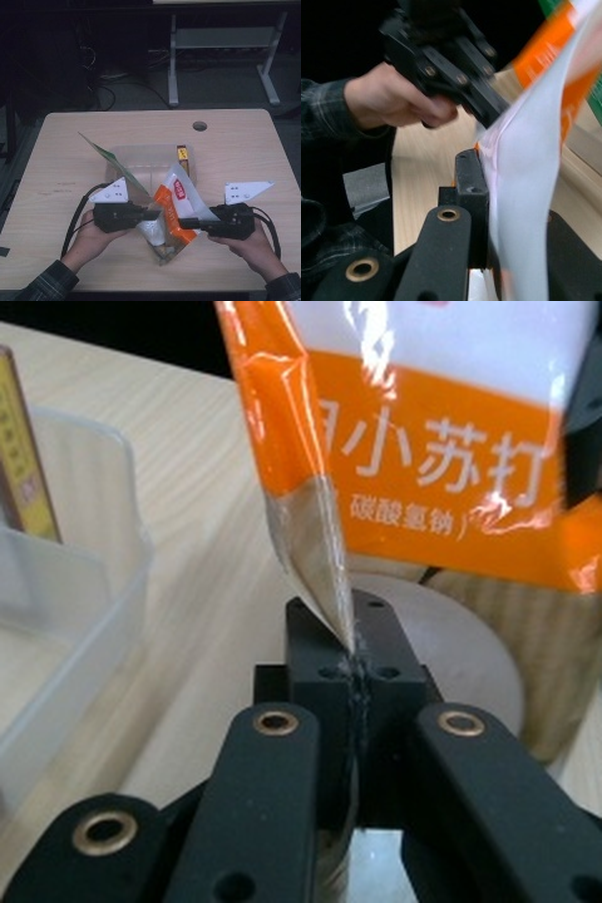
**Question:** Tell which is farther away: point 26,467 or point 204,838.
**Answer:** Point 26,467.

**Question:** How much more remote from the camera is point 169,786 than point 545,480 in mm?
**Answer:** Around 68 mm.

**Question:** Range to point 317,585 in mm?
**Answer:** Around 91 mm.

**Question:** Where along the depth axis is point 142,696, counting from the camera in mm?
**Answer:** Around 234 mm.

**Question:** what is distance between point 169,786 and point 26,467
Answer in mm.
**Answer:** Around 132 mm.

**Question:** What is the depth value of point 307,412 in mm?
**Answer:** Around 87 mm.

